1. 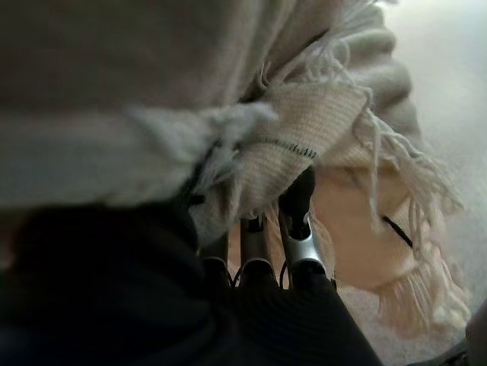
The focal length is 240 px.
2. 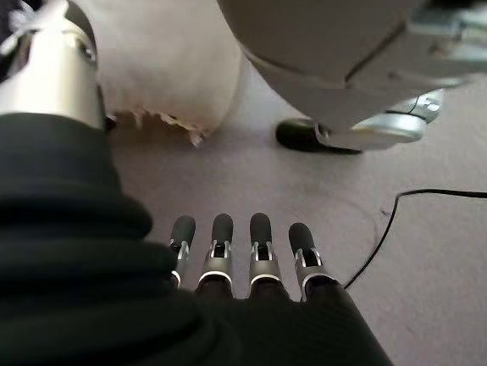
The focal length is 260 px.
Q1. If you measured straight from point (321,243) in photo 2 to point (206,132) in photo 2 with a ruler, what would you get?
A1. approx 34.7 cm

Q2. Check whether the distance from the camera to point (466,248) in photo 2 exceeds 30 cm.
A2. Yep.

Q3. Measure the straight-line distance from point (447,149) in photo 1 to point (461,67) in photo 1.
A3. I get 21.9 cm.

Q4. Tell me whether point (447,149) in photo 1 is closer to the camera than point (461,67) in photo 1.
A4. Yep.

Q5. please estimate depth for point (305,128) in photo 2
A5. Its depth is about 54.6 cm.

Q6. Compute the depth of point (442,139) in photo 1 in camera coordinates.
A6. Estimated at 39.9 cm.

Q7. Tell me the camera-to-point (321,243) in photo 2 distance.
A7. 59.4 cm, roughly.

